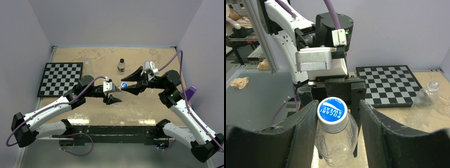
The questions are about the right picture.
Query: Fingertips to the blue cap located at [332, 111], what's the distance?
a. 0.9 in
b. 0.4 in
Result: a.
